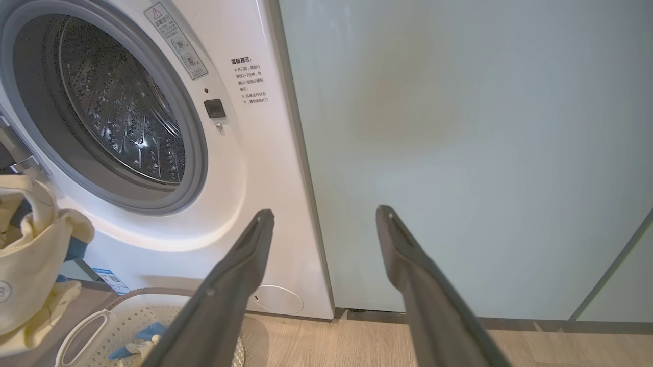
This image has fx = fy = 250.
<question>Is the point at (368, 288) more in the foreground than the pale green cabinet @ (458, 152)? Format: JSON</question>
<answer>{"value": false}</answer>
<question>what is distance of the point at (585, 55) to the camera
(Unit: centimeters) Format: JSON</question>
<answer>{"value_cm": 20.8}</answer>
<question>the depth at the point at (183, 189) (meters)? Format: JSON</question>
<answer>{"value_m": 0.396}</answer>
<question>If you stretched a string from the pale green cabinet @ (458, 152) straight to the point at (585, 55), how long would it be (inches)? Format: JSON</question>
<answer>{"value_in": 5.3}</answer>
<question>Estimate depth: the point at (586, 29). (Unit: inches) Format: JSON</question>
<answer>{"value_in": 7.8}</answer>
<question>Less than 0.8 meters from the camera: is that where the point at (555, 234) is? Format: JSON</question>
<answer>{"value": true}</answer>
